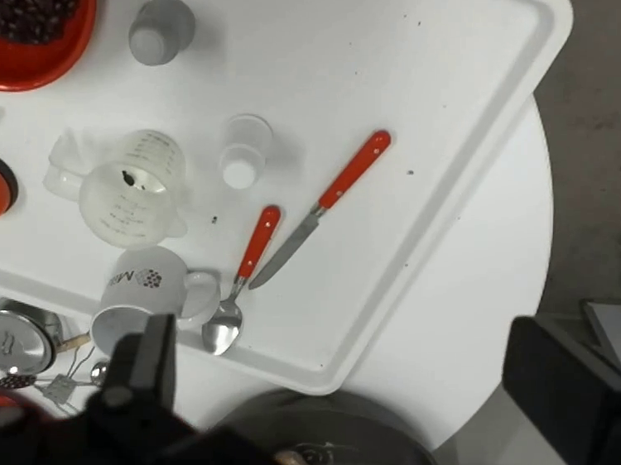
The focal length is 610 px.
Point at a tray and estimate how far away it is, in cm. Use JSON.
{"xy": [405, 50], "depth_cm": 48.5}
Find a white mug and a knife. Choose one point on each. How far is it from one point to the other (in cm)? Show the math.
White mug: pixel (151, 286), depth ≈ 60.2 cm
Knife: pixel (378, 141), depth ≈ 52.2 cm
Offset in the image plane ≈ 24.1 cm
Depth offset = 60.2 − 52.2 = 8.0 cm
Distance = √(offset in the image plane² + depth offset²) = √(24.1² + 8.0²) = 25.4 cm
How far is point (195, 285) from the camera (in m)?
0.638
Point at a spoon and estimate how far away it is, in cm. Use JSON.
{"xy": [220, 330], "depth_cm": 67.3}
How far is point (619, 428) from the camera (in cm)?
10.4
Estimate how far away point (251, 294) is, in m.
0.654
